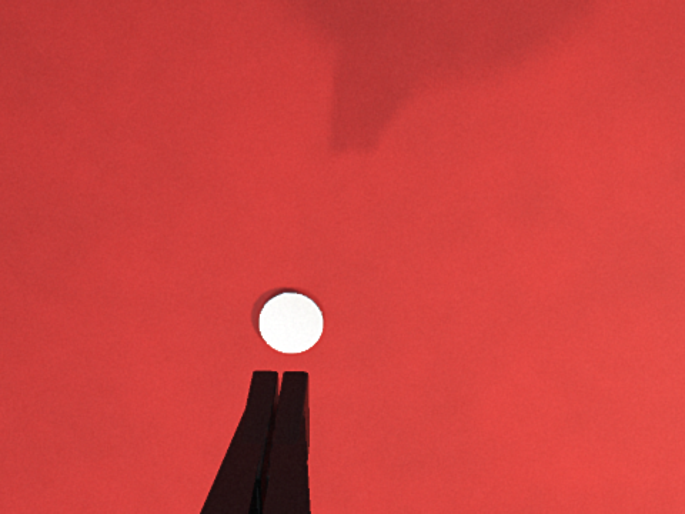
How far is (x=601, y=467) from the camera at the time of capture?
0.26 metres

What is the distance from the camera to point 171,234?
0.785 feet

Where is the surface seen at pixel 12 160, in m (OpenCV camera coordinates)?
(-0.088, -0.026, 0.233)

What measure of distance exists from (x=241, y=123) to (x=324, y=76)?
0.03 metres

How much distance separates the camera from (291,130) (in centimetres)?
23.0

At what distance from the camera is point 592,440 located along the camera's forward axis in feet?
0.84

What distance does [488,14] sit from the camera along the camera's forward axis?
0.22 metres

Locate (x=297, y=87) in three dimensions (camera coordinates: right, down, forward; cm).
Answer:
(-1.2, -4.5, 22.7)

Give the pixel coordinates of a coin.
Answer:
(291, 321)

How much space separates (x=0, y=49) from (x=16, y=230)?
0.05 metres

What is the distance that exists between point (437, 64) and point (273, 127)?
4.7cm

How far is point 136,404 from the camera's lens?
254mm

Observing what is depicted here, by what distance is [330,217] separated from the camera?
237 millimetres

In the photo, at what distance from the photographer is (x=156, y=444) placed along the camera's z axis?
25.8 cm

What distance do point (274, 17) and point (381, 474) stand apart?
137 mm
